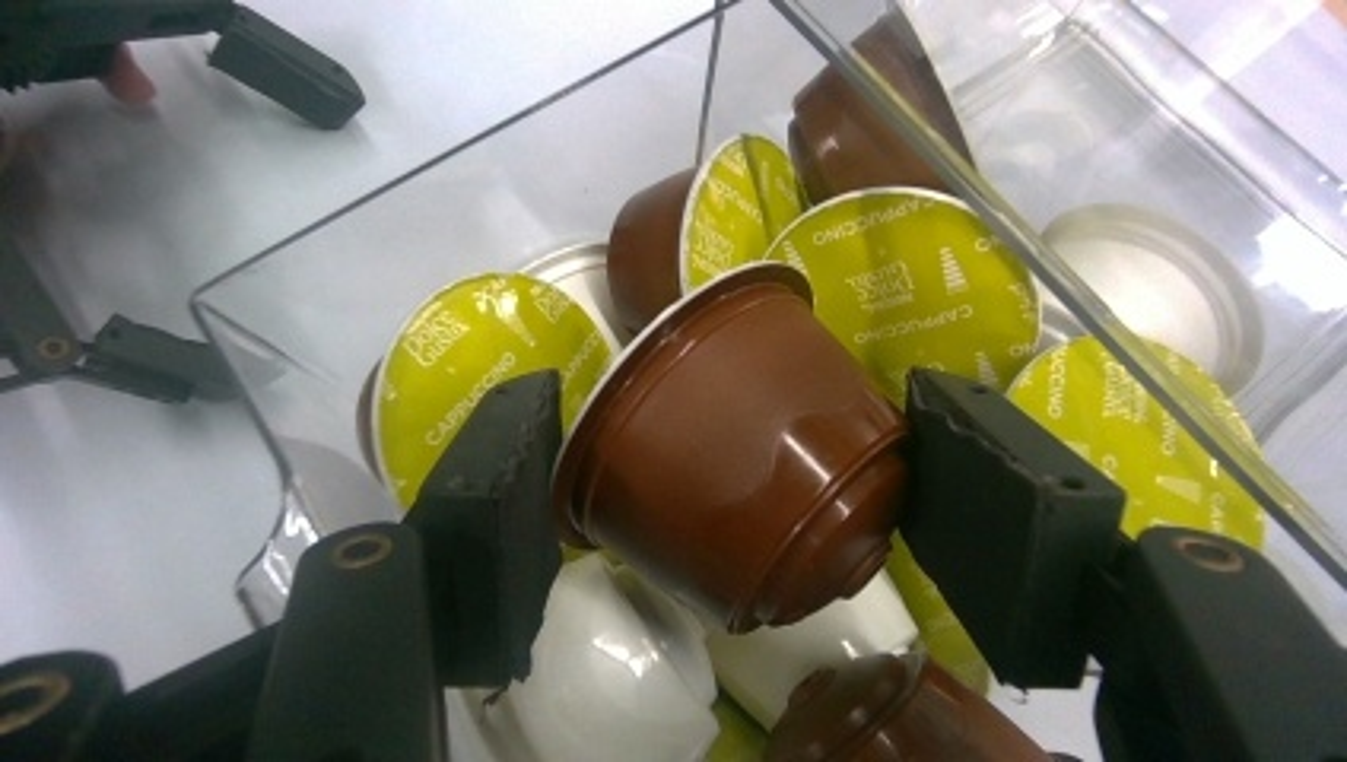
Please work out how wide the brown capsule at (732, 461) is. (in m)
0.041 meters
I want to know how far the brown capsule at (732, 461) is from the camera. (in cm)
8.1 centimeters
